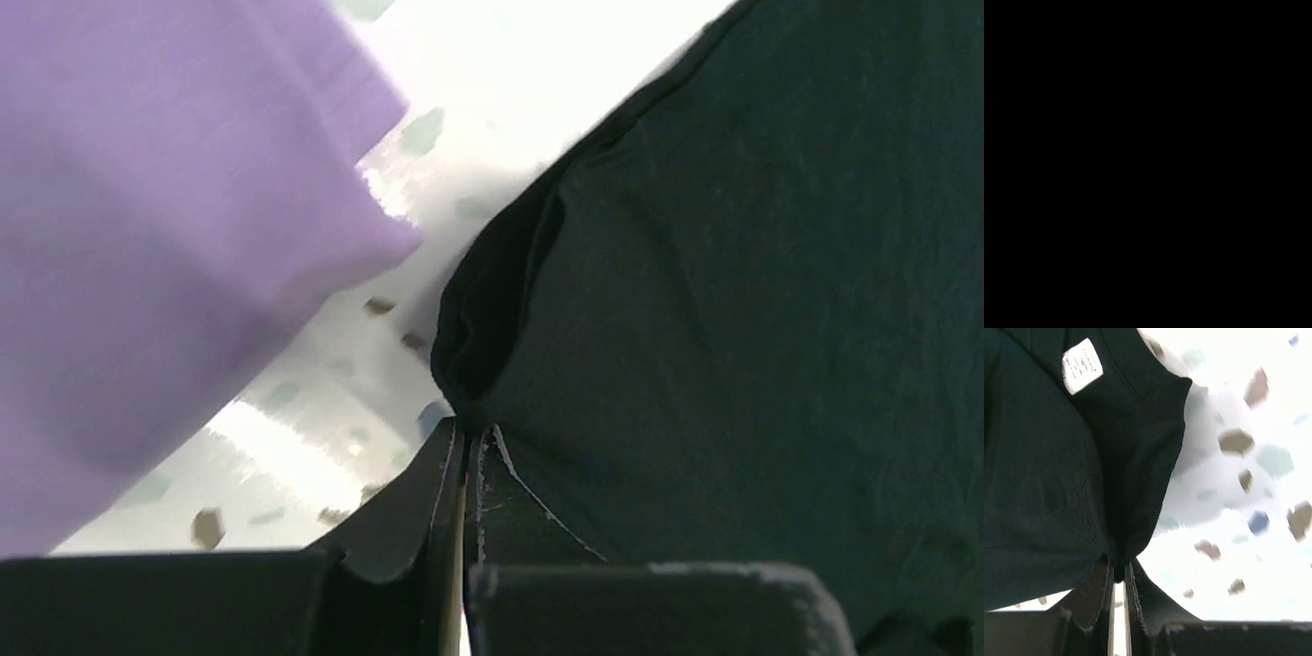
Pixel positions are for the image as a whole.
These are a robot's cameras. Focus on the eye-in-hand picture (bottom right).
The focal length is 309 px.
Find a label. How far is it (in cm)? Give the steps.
Position in the image: (1081, 365)
Endpoints: (1063, 377), (1097, 355)
Apparent span = sqrt((1097 - 1063)^2 + (377 - 355)^2) = 40 px
Physical span: about 2.8 cm
Depth = focal length * physical span / apparent span = 309 * 2.8 / 40 = 21.6 cm
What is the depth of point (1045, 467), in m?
0.234
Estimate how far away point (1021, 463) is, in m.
0.241
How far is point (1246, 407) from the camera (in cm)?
19.2
